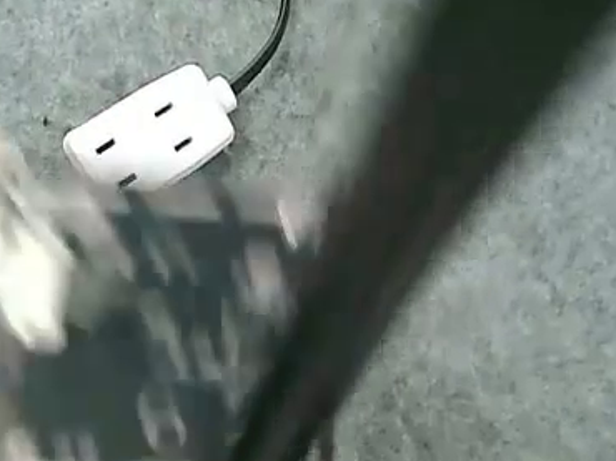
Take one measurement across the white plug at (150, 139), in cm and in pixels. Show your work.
Physical span ≈ 5.6 cm
Edge pixels: (89, 178), (232, 89)
Span in the image = √((232 - 89)² + (178 - 89)²) = 168 px
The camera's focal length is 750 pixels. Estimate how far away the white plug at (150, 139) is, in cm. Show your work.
Depth = focal length · physical span / span in the image = 750 · 5.6 / 168 = 25.0 cm
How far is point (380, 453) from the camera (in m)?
0.25
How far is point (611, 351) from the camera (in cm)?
26.9
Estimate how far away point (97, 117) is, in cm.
23.7
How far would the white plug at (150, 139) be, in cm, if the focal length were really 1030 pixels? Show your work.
Depth = focal length · physical span / span in the image = 1030 · 5.6 / 168 = 34.3 cm
